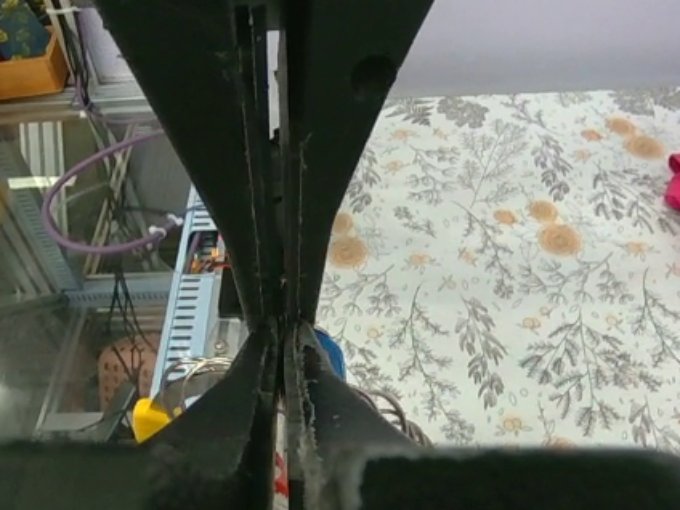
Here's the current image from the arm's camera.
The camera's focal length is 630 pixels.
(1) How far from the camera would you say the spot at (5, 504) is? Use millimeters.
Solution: roughly 31 mm
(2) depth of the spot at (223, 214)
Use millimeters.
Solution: roughly 123 mm
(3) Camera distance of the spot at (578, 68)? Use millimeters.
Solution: roughly 829 mm
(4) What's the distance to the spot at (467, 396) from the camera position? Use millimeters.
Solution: roughly 500 mm
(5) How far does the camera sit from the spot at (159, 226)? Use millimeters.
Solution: roughly 632 mm
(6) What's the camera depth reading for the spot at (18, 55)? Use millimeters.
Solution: roughly 800 mm
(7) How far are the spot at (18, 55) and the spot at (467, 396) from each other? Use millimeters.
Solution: roughly 715 mm
